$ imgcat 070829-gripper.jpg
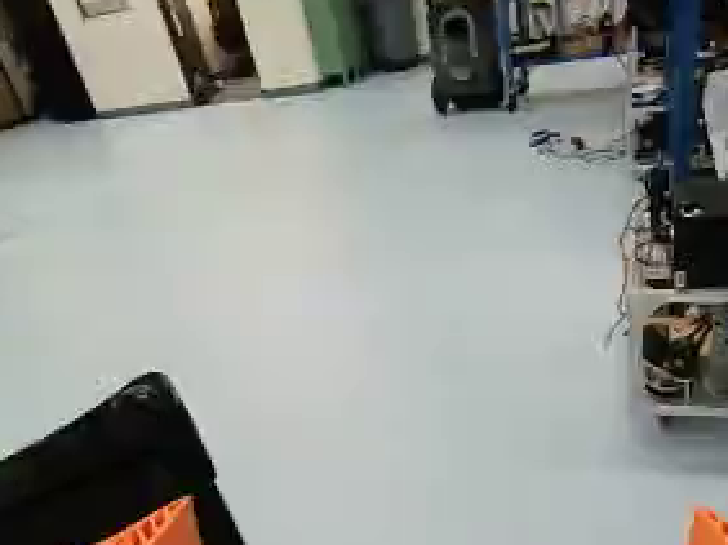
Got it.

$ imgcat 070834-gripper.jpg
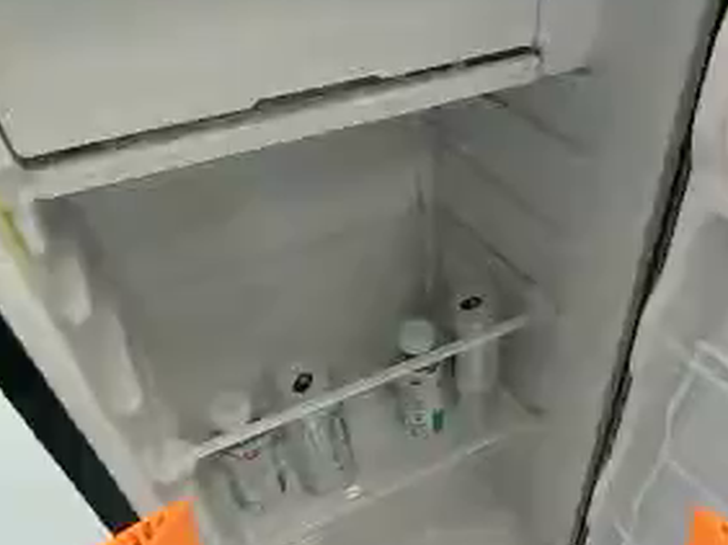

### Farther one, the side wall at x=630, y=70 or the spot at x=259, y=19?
the side wall at x=630, y=70

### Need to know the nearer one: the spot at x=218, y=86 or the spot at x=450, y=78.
the spot at x=218, y=86

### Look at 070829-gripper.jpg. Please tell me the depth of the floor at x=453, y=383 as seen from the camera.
5.3 ft

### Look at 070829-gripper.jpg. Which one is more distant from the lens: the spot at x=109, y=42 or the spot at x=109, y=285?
the spot at x=109, y=42

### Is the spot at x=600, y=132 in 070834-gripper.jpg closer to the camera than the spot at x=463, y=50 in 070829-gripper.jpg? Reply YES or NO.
YES

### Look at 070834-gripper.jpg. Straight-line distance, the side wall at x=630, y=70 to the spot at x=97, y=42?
1.1 ft

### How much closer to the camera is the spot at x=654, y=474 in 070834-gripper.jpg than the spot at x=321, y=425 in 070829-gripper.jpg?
3.7 ft

